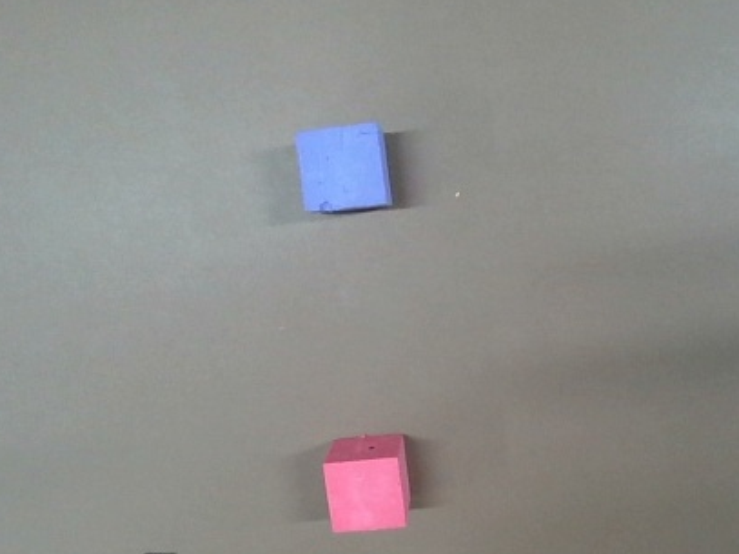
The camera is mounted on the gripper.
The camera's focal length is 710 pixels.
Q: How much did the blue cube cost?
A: The photo can't tell me that.
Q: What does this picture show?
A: It shows a blue cube and a pink cube set apart on a grey surface.
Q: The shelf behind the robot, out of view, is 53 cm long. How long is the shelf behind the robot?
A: 53 cm
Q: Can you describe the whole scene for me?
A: Two cubes, one blue and one pink, sit on a plain grey surface. The blue one is toward the top of the view and the pink one is near the bottom, with soft shadows beside each.
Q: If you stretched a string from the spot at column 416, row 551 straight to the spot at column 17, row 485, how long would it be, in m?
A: 0.360
